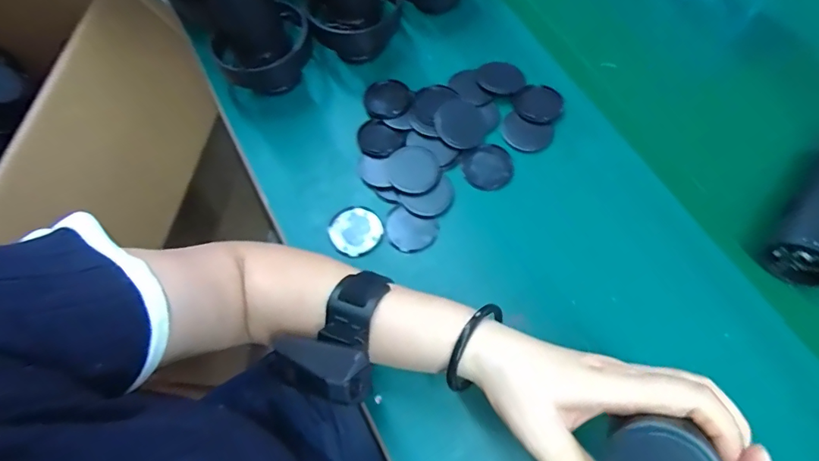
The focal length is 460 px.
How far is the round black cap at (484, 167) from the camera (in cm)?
45.4
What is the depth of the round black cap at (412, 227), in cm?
43.4
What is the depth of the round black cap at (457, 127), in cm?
46.4
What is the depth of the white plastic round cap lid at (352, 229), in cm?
43.4
